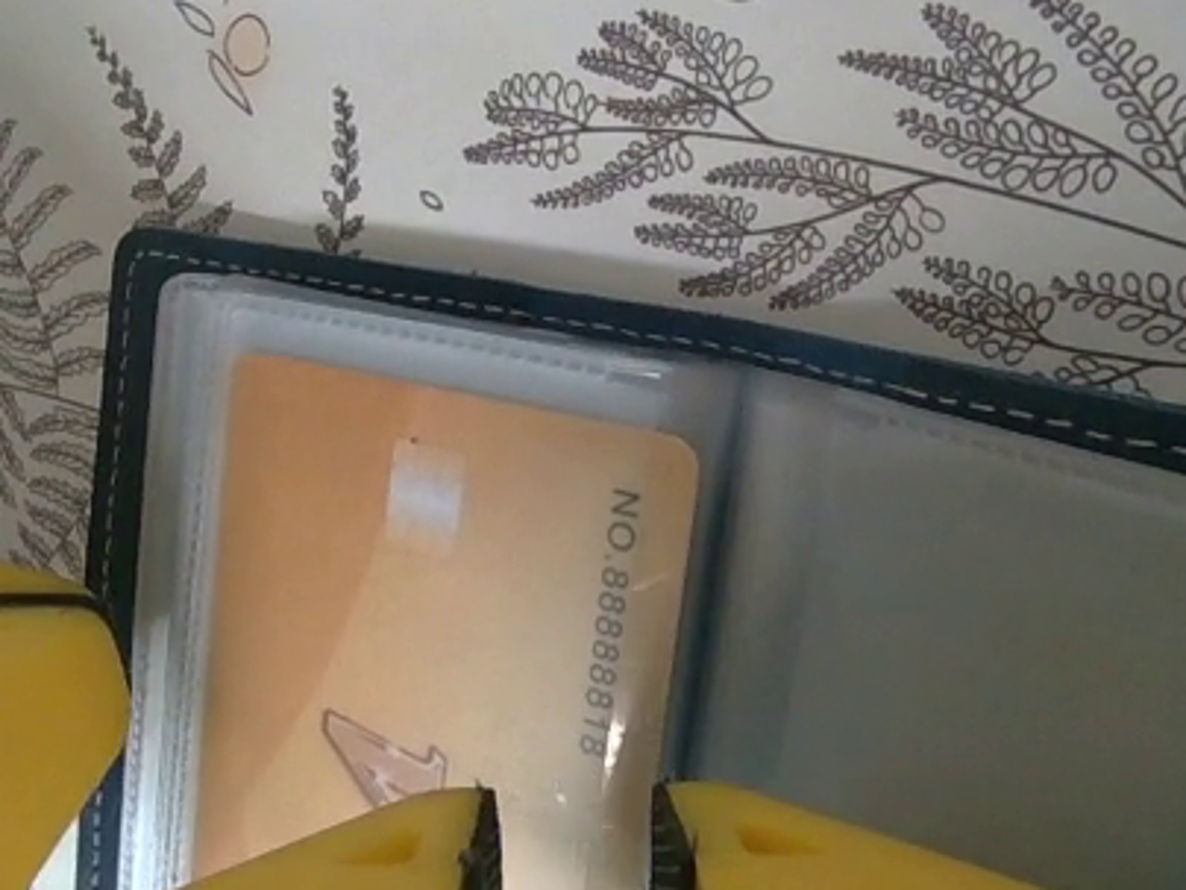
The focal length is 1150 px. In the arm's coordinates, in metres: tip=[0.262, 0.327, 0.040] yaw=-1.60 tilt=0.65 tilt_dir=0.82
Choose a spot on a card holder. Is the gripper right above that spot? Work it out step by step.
Card holder: pixel (1087, 668)
Spot straight below the gripper: (641, 791)
Offset right in the picture ~ 0.037 m
Offset up in the picture ~ 0.014 m
Picture right, in the arm's axes = (cos(yaw), sin(yaw)) = (cos(-1.60), sin(-1.60)) = (-0.029, -1.000)
Picture up, in the arm's axes = (-sin(yaw), cos(yaw)) = (1.000, -0.029)
Move = offset right * picture right + offset up * picture up = 0.037 * (-0.029, -1.000) + 0.014 * (1.000, -0.029) = (0.013, -0.037) m
Target = tip + move = (0.262, 0.327) + (0.013, -0.037) = (0.275, 0.290) m
Distance to move = sqrt(0.013**2 + (-0.037)**2) = 0.039 m
Lined up (within 0.02 m)? 0.039 >= 0.02, so no
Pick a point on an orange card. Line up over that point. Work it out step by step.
Orange card: pixel (406, 583)
Spot straight below the gripper: (641, 791)
Offset right in the picture ~ -0.025 m
Offset up in the picture ~ 0.017 m
Picture right, in the arm's axes = (cos(yaw), sin(yaw)) = (cos(-1.60), sin(-1.60)) = (-0.029, -1.000)
Picture up, in the arm's axes = (-sin(yaw), cos(yaw)) = (1.000, -0.029)
Move = offset right * picture right + offset up * picture up = -0.025 * (-0.029, -1.000) + 0.017 * (1.000, -0.029) = (0.018, 0.025) m
Target = tip + move = (0.262, 0.327) + (0.018, 0.025) = (0.280, 0.352) m
Distance to move = sqrt(0.018**2 + 0.025**2) = 0.031 m
Already lined up (within 0.02 m)? 0.031 >= 0.02, so no
